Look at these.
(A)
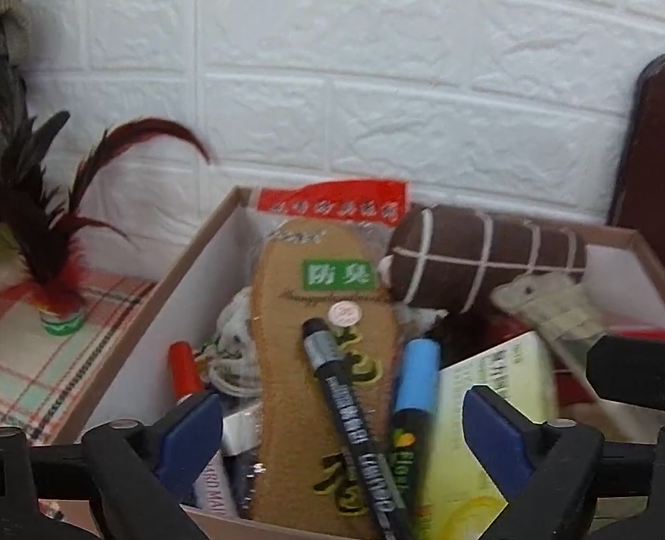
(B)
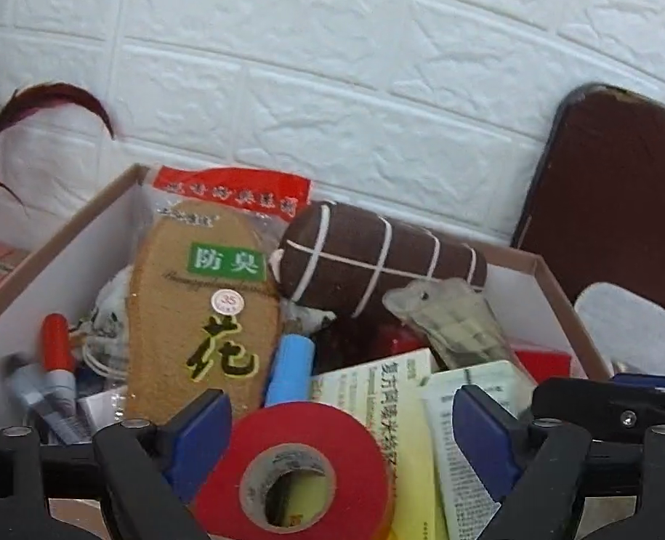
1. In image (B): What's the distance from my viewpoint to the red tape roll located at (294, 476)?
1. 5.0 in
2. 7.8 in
2.
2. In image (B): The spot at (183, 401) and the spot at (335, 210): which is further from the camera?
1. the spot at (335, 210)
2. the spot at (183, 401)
1.
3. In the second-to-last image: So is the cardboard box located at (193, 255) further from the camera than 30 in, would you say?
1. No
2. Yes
1.
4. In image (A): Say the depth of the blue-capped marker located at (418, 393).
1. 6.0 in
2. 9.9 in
2.
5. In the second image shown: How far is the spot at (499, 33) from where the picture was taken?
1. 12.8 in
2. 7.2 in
1.
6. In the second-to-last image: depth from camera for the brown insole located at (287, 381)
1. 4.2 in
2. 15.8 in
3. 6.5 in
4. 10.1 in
4.
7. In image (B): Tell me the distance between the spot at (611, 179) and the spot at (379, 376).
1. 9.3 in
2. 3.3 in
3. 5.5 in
1.
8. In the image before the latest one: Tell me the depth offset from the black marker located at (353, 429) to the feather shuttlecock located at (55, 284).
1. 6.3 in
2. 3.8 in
1.
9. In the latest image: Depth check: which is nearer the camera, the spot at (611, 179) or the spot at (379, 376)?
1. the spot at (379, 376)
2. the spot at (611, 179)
1.
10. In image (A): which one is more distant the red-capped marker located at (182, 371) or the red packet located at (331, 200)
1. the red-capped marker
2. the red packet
2.
